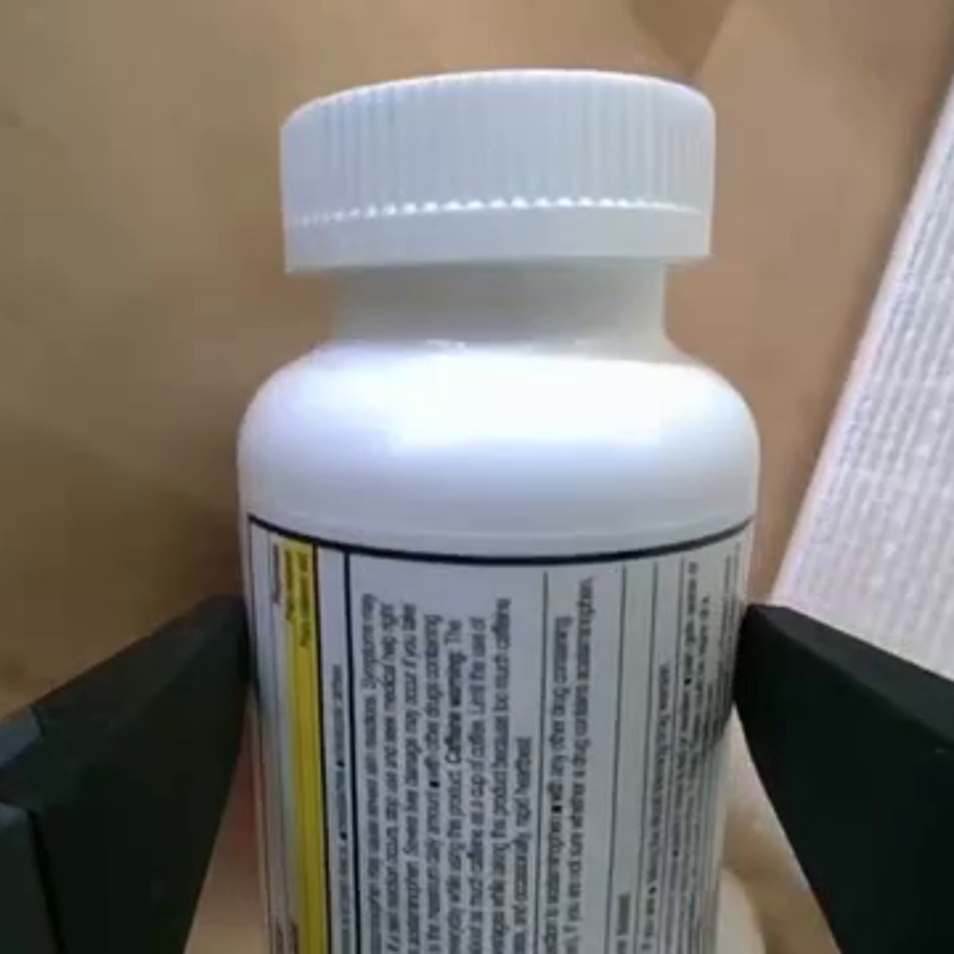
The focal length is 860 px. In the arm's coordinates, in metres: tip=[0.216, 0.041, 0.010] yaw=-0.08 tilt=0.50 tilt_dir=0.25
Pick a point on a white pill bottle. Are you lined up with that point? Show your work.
White pill bottle: pixel (483, 531)
Where the gripper would land: (492, 637)
Offset right in the picture: about -0.015 m
Offset up in the picture: about 0.021 m
Picture right, in the arm's axes = (cos(yaw), sin(yaw)) = (cos(-0.08), sin(-0.08)) = (0.997, -0.080)
Picture up, in the arm's axes = (-sin(yaw), cos(yaw)) = (0.080, 0.997)
Move = offset right * picture right + offset up * picture up = -0.015 * (0.997, -0.080) + 0.021 * (0.080, 0.997) = (-0.013, 0.022) m
Goal = tip + move = (0.216, 0.041) + (-0.013, 0.022) = (0.203, 0.063) m
Length of the move = sqrt((-0.013)^2 + 0.022^2) = 0.026 m
Lined up (within 0.02 m)? 0.026 >= 0.02, so no
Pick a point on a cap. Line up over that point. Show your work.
Cap: pixel (502, 162)
Where the gripper would land: (492, 637)
Offset right in the picture: about -0.010 m
Offset up in the picture: about 0.054 m
Picture right, in the arm's axes = (cos(yaw), sin(yaw)) = (cos(-0.08), sin(-0.08)) = (0.997, -0.080)
Picture up, in the arm's axes = (-sin(yaw), cos(yaw)) = (0.080, 0.997)
Move = offset right * picture right + offset up * picture up = -0.010 * (0.997, -0.080) + 0.054 * (0.080, 0.997) = (-0.006, 0.055) m
Goal = tip + move = (0.216, 0.041) + (-0.006, 0.055) = (0.210, 0.096) m
Length of the move = sqrt((-0.006)^2 + 0.055^2) = 0.055 m
Lined up before moving (within 0.02 m)? 0.055 >= 0.02, so no
